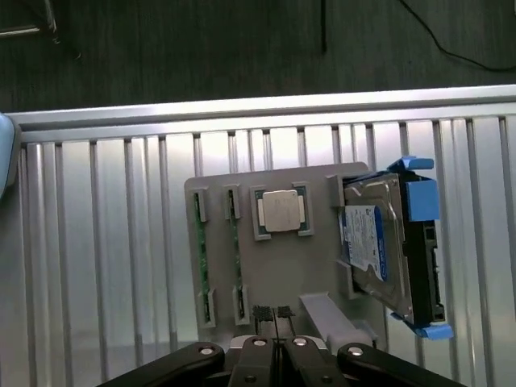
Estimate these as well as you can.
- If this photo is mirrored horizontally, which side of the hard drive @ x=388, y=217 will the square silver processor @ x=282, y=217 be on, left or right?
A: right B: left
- A
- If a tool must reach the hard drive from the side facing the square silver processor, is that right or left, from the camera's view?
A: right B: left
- B
